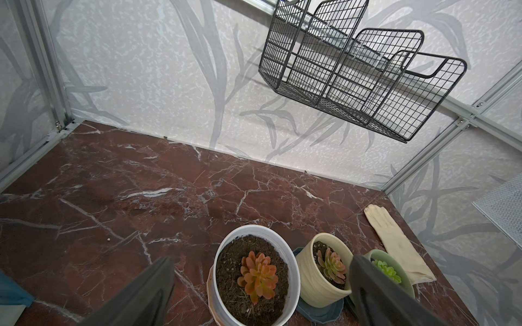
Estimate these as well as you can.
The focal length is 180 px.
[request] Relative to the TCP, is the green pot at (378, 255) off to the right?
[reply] yes
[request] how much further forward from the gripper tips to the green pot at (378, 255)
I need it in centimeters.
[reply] It's 21.6 centimeters.
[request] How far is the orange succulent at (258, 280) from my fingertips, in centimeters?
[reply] My estimate: 19.8 centimeters.
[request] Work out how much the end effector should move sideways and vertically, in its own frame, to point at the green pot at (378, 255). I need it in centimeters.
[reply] To center the green pot at (378, 255) on the tool axis, the gripper moves 26.6 centimeters to the right and 27.3 centimeters down.
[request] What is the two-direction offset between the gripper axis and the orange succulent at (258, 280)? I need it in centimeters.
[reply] Move the gripper 0.2 centimeters to the left and 17.1 centimeters down.
